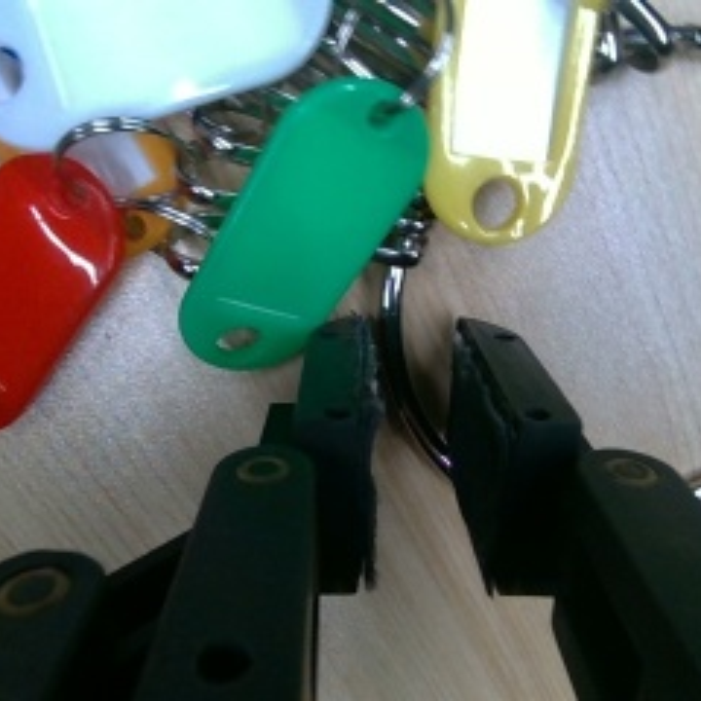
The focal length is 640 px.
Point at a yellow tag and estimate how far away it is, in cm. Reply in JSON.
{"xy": [515, 77], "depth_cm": 8.5}
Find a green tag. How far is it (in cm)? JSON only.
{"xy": [334, 179], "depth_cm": 8.6}
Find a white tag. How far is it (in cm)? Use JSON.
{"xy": [59, 62], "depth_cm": 7.9}
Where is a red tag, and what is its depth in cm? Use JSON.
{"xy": [30, 264], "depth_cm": 9.0}
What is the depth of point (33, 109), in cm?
8.2
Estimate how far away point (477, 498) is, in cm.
8.2
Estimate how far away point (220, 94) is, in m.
0.08
